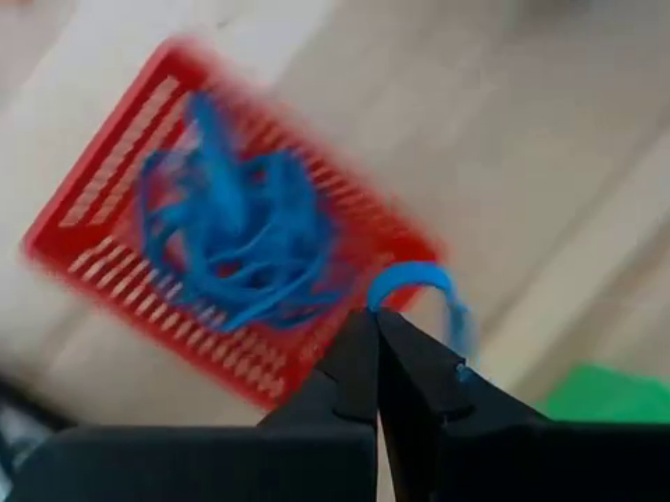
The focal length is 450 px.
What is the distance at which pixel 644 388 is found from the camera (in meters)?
0.258

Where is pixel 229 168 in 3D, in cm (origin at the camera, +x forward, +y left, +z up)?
(21.2, 5.0, 3.9)

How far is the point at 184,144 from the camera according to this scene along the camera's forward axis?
23.2 cm

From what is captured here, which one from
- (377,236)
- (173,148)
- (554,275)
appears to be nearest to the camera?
(173,148)

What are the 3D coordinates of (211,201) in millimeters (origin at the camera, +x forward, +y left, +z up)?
(219, 60, 24)

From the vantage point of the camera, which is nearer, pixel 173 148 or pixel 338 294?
pixel 173 148

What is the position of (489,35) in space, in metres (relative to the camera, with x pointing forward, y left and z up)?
(0.251, -0.085, 0.119)

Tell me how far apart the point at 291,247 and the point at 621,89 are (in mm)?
220

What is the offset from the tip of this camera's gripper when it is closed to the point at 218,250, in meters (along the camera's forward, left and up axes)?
(0.107, 0.064, 0.020)

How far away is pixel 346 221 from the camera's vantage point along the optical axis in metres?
0.254

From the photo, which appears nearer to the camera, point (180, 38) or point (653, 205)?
point (180, 38)

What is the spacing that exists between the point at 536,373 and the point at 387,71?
21.6 centimetres

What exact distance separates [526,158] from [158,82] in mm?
206

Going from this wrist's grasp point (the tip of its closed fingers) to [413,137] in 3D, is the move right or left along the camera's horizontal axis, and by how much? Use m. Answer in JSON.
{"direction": "right", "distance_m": 0.036}

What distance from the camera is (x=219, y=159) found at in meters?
0.211

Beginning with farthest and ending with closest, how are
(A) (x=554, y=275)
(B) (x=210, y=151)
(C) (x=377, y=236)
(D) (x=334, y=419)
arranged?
(A) (x=554, y=275)
(C) (x=377, y=236)
(B) (x=210, y=151)
(D) (x=334, y=419)

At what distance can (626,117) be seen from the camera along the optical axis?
27.4cm

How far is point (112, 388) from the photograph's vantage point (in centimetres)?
26.1

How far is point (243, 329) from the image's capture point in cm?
24.5

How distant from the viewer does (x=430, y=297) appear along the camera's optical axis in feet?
0.913

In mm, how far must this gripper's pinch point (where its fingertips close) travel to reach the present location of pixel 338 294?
149

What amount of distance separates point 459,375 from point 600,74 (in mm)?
269

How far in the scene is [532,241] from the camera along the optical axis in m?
0.282

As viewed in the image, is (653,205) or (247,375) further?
(653,205)

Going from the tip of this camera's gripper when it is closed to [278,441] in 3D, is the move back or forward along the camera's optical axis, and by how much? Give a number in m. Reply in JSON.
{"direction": "back", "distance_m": 0.075}

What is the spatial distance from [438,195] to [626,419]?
0.542 feet

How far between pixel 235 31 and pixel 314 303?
15.0 centimetres
